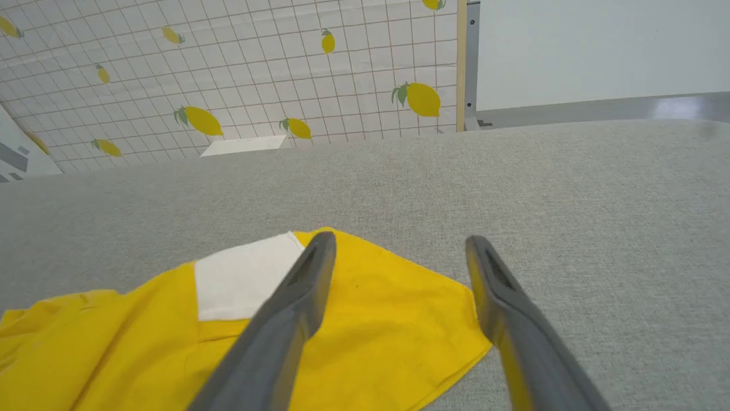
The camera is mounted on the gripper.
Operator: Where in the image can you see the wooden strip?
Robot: 462,46
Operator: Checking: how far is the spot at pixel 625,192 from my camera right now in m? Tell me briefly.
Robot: That's 0.228 metres.
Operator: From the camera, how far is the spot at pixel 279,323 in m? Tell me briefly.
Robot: The camera is 0.073 metres from the spot at pixel 279,323.
